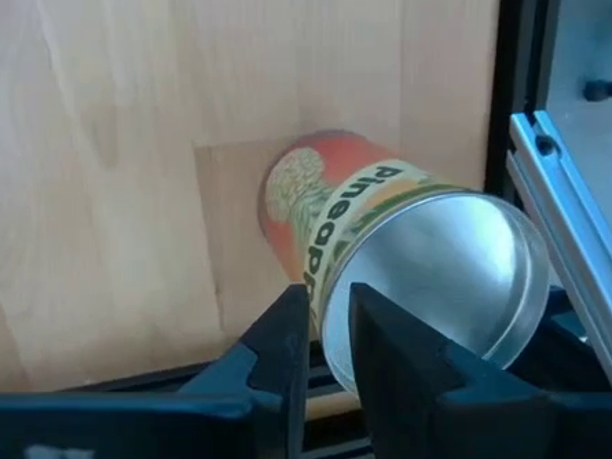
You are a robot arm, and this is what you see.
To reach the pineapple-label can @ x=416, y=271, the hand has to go right.
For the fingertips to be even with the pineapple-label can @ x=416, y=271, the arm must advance 0.8 in.
